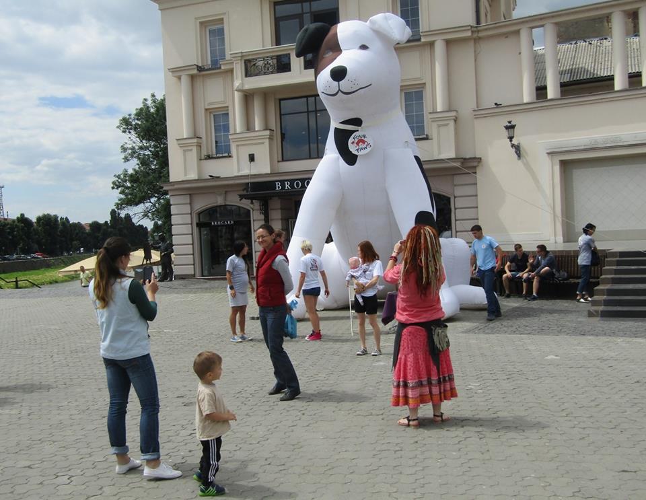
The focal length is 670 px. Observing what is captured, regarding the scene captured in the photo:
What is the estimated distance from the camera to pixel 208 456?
427cm

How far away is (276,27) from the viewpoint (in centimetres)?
2216

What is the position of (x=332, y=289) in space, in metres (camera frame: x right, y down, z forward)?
(0.17, 0.73, 12.32)

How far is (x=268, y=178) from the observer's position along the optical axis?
71.6ft

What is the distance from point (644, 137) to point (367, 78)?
9771mm

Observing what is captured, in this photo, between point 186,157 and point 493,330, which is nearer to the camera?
point 493,330

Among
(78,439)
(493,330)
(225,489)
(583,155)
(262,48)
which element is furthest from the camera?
(262,48)

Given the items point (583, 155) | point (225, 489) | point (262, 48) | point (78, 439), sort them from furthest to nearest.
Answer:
point (262, 48) → point (583, 155) → point (78, 439) → point (225, 489)

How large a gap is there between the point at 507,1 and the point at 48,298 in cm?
1984

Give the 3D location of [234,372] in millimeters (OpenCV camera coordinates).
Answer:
(-1042, 1442, 7926)

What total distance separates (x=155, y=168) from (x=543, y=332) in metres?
32.4

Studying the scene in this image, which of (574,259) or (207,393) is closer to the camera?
(207,393)

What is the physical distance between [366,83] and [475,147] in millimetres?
9710

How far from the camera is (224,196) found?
22.8 meters

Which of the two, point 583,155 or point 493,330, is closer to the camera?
point 493,330

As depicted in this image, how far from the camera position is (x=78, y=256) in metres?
68.2

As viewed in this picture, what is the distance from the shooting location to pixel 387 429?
538 cm

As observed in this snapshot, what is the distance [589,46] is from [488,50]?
11.6m

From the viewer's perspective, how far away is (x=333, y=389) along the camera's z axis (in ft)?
22.4

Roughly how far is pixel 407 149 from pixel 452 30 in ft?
32.2

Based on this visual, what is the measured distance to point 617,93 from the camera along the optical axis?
1744 cm

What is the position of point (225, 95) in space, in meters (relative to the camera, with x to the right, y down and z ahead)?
(-3.29, -5.20, 22.61)

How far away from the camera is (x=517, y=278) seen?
47.8ft
